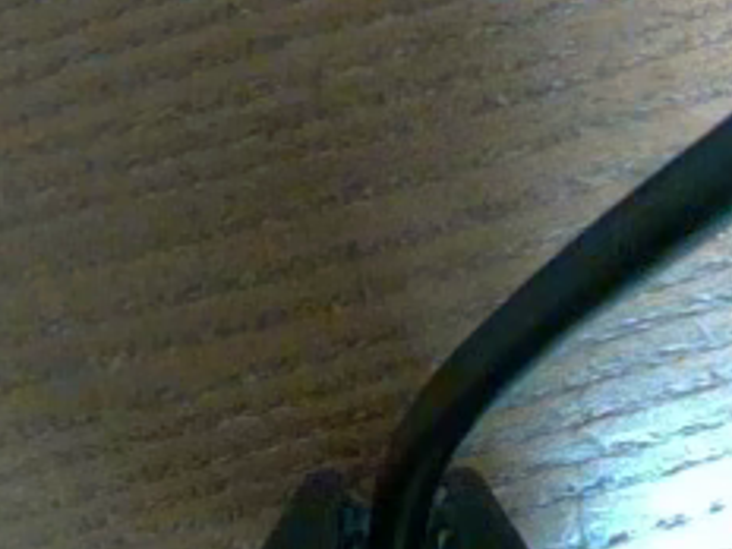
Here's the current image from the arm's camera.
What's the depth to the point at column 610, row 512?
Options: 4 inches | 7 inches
4 inches
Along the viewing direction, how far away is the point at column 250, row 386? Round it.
4 inches.
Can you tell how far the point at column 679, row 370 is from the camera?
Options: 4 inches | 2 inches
4 inches
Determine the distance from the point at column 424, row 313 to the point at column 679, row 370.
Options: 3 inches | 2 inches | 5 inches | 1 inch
1 inch
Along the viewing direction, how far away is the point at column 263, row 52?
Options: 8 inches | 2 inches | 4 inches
4 inches
